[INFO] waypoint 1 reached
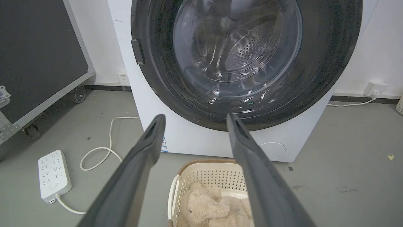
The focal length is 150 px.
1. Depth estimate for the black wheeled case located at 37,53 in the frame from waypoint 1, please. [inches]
I'd estimate 28.1 in.
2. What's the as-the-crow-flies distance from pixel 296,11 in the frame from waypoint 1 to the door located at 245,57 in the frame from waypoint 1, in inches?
About 5.9 in apart.
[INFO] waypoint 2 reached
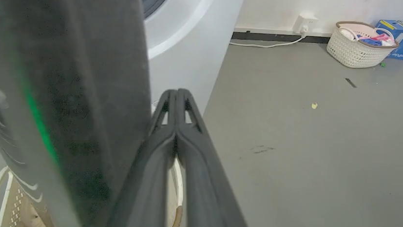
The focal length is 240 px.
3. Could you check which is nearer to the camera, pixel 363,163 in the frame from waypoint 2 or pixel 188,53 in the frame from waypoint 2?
Pixel 188,53 in the frame from waypoint 2, I think.
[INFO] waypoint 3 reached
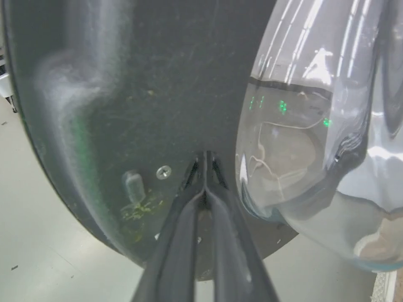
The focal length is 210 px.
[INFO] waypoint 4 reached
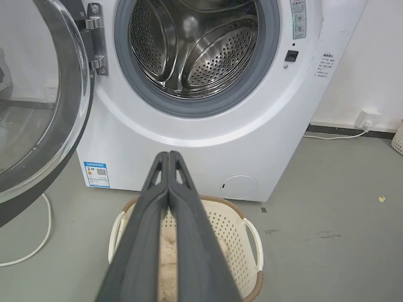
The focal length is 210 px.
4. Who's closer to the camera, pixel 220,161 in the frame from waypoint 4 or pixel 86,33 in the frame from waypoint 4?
Pretty sure it's pixel 86,33 in the frame from waypoint 4.
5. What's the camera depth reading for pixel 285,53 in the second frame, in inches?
Estimated at 47.0 in.
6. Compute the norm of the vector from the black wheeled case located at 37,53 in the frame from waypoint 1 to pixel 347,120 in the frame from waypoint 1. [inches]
It comes to 66.8 in.
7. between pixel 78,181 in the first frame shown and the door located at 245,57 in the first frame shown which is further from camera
It would be pixel 78,181 in the first frame shown.
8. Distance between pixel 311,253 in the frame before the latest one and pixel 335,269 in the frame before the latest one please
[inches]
Around 2.4 in, point to point.
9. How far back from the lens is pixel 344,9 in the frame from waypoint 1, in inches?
It's 10.6 in away.
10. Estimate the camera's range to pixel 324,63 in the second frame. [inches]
Approximately 47.5 in.
